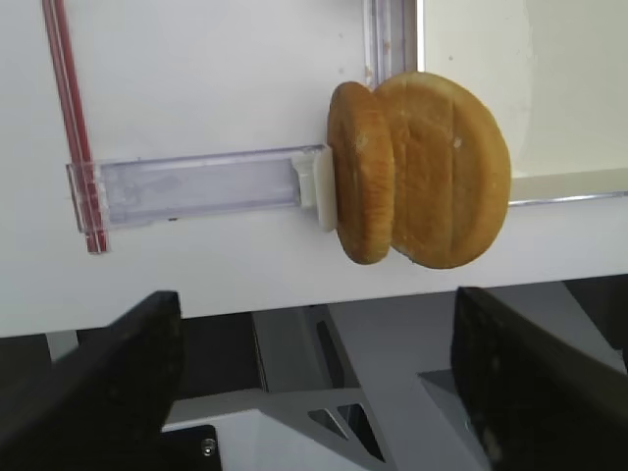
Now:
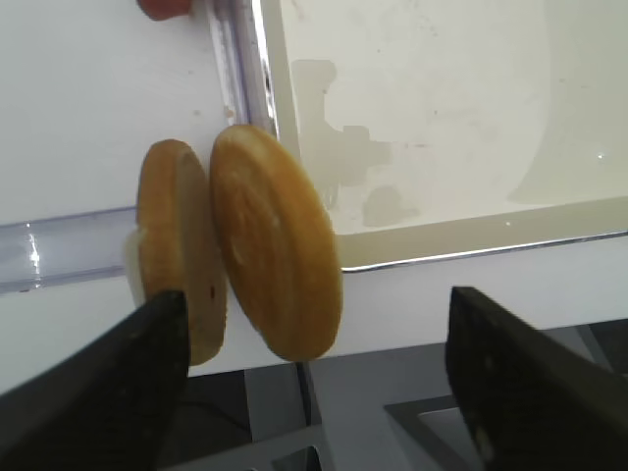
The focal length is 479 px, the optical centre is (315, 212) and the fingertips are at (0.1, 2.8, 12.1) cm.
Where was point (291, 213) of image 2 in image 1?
[479, 133]
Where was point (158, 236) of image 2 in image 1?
[379, 144]
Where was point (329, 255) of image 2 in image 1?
[508, 167]
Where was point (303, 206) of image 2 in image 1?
[490, 127]
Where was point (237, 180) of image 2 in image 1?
[406, 116]
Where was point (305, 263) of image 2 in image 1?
[489, 172]
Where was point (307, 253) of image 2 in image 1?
[492, 164]
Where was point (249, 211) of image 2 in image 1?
[416, 141]
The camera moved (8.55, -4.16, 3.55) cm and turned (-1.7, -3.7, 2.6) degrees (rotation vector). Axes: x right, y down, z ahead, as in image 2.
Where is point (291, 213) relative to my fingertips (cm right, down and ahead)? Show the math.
Match in image 1: (479, 133)
Lens distortion: small
Corrected for the turn = (479, 133) rotated by (1.7, 3.7, -2.6) degrees = (511, 108)
Disparity in x = 511 - 291 = 220 px
Pixels from centre = 511 - 315 = 196 px
Depth = (focal length × move right - pixels from centre × move ahead) / disparity = (479 × 8.55 - 196 × 3.55) / 220 = (4095.45 - 695.8) / 220 = 3399.65 / 220 = 15.5 cm
Right of the camera = (x - centre x) × depth / focal length = (291 - 315) × 15.5 / 479 = -0.8 cm
Down from the camera = (y - centre y) × depth / focal length = (213 - 212) × 15.5 / 479 = 0.0 cm
Offset = (right, down, depth) - fingertips = (-0.8, 0.0, 15.5) - (0.1, 2.8, 12.1) = (-0.9, -2.8, 3.4) cm
Between the fingers? no
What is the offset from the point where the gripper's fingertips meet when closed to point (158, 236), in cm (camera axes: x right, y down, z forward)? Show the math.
Match in image 1: (379, 144)
Lens distortion: small
Corrected for the turn = (379, 144) rotated by (1.7, 3.7, -2.6) degrees = (408, 125)
Disparity in x = 408 - 158 = 250 px
Pixels from centre = 408 - 315 = 93 px
Depth = (focal length × move right - pixels from centre × move ahead) / disparity = (479 × 8.55 - 93 × 3.55) / 250 = (4095.45 - 330.15) / 250 = 3765.3 / 250 = 15.1 cm
Right of the camera = (x - centre x) × depth / focal length = (158 - 315) × 15.1 / 479 = -4.9 cm
Down from the camera = (y - centre y) × depth / focal length = (236 - 212) × 15.1 / 479 = 0.8 cm
Offset = (right, down, depth) - fingertips = (-4.9, 0.8, 15.1) - (0.1, 2.8, 12.1) = (-5.0, -2.0, 3.0) cm
Between the fingers? no
